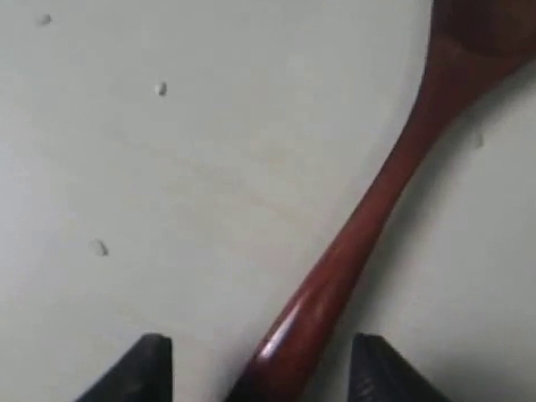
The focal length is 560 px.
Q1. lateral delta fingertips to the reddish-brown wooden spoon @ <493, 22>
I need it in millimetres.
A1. Best guess: 60 millimetres right.

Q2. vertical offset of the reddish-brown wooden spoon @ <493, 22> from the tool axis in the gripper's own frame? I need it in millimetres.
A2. The gripper should go 70 millimetres up.

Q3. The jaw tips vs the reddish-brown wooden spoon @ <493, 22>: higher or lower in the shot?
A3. The jaw tips are lower in the shot.

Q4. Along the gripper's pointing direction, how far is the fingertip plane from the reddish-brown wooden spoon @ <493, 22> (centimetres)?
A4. Estimated 5.3 centimetres.

